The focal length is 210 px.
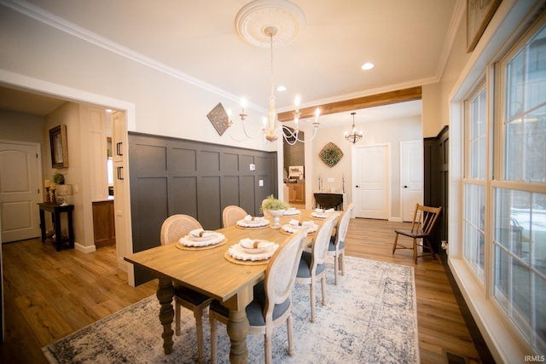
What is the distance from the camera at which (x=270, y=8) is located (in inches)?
69.2

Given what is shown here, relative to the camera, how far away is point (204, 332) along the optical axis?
1.73m

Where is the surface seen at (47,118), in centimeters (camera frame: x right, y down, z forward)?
(-491, -137, 458)

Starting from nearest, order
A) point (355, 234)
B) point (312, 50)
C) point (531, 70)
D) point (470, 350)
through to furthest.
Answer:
point (531, 70) → point (470, 350) → point (312, 50) → point (355, 234)

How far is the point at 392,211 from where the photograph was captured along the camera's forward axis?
5766 millimetres

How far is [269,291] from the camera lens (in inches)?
46.7

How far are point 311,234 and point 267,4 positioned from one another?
199cm

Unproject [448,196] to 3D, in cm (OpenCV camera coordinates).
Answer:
(199, 16, 239)

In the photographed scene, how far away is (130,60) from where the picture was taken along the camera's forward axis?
8.06ft

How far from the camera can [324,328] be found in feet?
5.72

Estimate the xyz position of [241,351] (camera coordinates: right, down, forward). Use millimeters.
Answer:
(-166, 907, 1125)

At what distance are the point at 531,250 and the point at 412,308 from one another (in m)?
1.26

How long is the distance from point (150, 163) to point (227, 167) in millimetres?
1319

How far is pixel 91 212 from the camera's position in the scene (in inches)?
147

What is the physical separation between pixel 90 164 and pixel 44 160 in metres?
2.12

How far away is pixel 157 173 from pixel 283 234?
6.13 ft

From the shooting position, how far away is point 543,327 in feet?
3.12

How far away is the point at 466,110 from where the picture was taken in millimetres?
2125

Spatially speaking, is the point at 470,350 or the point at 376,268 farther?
the point at 376,268

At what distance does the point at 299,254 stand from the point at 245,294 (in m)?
0.47

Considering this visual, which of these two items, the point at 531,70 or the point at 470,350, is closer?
the point at 531,70

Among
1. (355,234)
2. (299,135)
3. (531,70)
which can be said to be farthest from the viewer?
(299,135)

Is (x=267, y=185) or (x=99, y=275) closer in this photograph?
(x=99, y=275)
